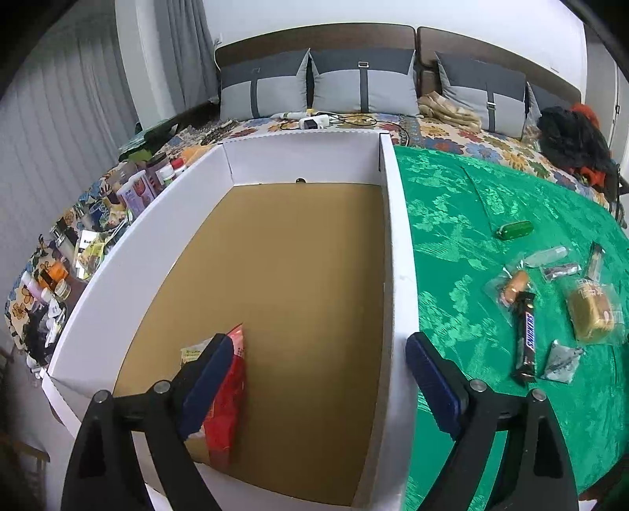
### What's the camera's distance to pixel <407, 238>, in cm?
approx. 17.4 cm

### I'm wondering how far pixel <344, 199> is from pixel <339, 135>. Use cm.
approx. 10.8 cm

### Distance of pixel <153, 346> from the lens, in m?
approx. 0.223 m

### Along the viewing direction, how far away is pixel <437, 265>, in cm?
approx. 27.6 cm

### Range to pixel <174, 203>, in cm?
approx. 29.4 cm

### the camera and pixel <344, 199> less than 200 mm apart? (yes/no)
no

